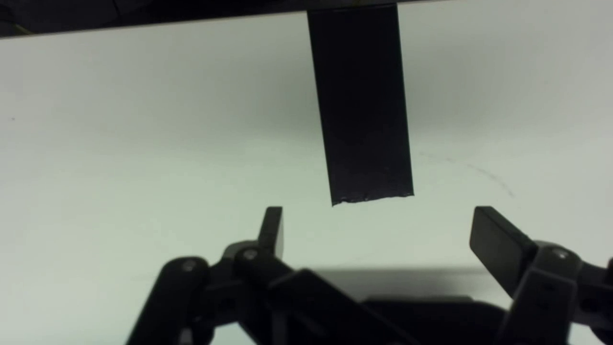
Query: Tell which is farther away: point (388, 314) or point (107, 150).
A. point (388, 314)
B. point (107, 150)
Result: B
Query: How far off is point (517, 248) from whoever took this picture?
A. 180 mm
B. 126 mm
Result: B
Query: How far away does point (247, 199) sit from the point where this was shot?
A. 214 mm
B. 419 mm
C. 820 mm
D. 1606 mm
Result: A
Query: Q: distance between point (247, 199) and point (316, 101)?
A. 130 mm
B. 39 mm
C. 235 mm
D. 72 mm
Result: D
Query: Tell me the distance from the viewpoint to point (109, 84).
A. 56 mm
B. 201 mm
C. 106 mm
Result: B
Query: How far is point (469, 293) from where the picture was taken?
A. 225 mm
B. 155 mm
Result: A
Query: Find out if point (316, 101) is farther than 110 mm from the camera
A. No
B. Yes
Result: B
